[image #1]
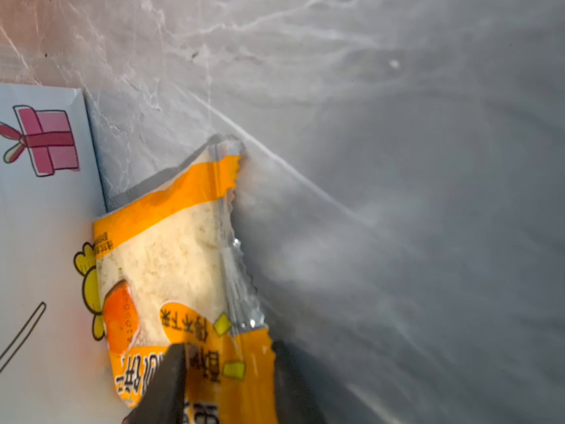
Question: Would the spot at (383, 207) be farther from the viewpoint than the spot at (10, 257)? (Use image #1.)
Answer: No

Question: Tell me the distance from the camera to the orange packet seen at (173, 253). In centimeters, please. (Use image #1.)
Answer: Approximately 10.6cm

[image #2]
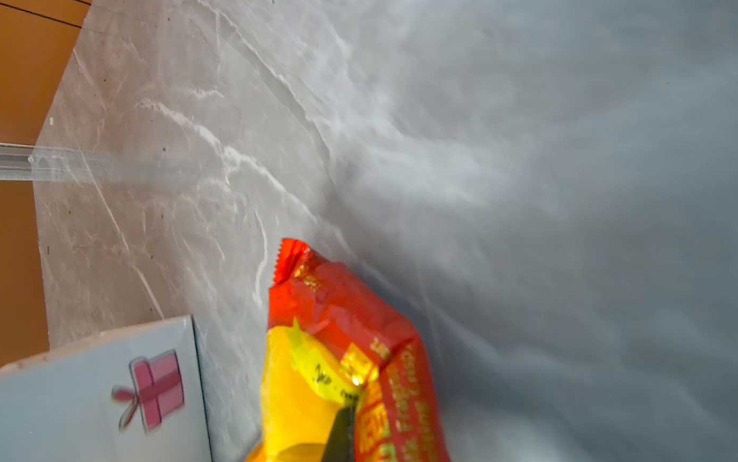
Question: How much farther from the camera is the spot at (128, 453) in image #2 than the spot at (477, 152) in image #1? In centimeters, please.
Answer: 10.0cm

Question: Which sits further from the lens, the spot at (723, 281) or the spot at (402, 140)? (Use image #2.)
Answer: The spot at (402, 140)

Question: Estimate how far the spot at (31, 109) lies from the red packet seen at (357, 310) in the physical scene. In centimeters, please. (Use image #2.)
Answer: Approximately 60.8cm

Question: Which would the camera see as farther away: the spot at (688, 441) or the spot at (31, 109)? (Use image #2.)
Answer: The spot at (31, 109)

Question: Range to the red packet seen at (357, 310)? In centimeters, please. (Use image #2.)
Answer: Approximately 10.1cm

